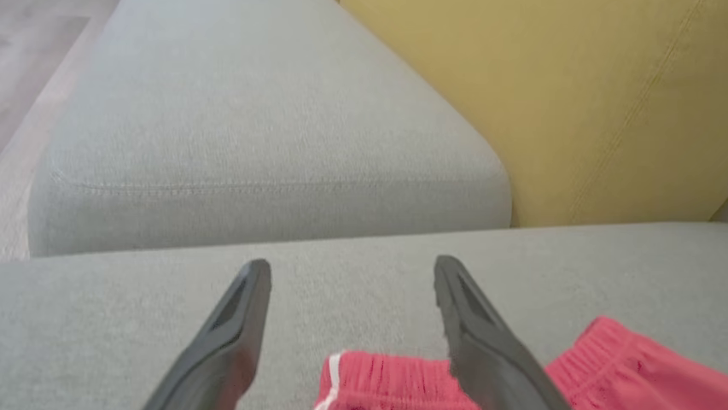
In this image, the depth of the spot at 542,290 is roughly 11.6in.
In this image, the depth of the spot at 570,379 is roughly 6.8in.
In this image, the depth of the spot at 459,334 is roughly 3.2in.
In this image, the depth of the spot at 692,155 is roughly 19.7in.
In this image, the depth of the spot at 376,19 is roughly 41.6in.
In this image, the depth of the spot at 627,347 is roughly 7.2in.
